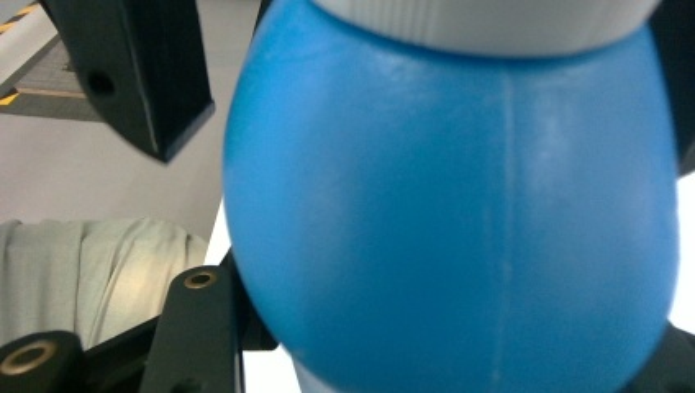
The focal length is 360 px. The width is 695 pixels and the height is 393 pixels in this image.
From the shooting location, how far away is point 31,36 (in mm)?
1536

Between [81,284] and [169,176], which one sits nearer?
[81,284]

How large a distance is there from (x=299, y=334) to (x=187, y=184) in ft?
3.815

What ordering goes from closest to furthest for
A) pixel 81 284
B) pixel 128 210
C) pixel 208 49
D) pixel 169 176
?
pixel 81 284, pixel 128 210, pixel 169 176, pixel 208 49

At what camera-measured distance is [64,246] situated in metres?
0.357

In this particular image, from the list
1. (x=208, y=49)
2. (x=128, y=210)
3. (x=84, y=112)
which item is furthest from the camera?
(x=208, y=49)

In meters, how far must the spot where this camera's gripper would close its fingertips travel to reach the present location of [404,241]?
0.059

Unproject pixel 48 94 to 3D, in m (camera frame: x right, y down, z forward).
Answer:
(-1.122, -0.383, 1.329)

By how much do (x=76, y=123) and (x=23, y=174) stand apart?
24.3cm

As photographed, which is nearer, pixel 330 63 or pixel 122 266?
pixel 330 63

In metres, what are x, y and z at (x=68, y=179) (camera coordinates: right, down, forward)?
(-0.878, -0.053, 1.113)

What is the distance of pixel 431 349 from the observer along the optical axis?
0.189 feet

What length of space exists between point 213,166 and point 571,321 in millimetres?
1205

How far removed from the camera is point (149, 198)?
3.542ft

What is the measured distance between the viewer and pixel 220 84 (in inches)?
54.80

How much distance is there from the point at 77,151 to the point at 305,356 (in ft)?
4.731

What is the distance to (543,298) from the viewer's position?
2.14 inches

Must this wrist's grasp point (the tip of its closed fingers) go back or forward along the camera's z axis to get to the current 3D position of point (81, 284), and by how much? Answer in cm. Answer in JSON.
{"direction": "forward", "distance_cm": 23.3}

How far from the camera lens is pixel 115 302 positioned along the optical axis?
1.136 feet

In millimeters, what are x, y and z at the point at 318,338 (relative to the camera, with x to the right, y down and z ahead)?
(-5, 25, 61)

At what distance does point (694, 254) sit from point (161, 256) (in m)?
0.469

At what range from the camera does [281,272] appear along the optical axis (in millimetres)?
62

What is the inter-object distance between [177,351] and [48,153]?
4.848 feet

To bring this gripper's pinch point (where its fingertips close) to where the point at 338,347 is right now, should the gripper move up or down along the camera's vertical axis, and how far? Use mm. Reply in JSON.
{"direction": "down", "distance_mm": 19}

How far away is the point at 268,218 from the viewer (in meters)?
0.061

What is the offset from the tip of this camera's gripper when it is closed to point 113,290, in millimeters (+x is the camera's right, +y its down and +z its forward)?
(-239, 87, 237)

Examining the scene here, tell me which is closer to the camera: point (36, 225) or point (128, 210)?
point (36, 225)
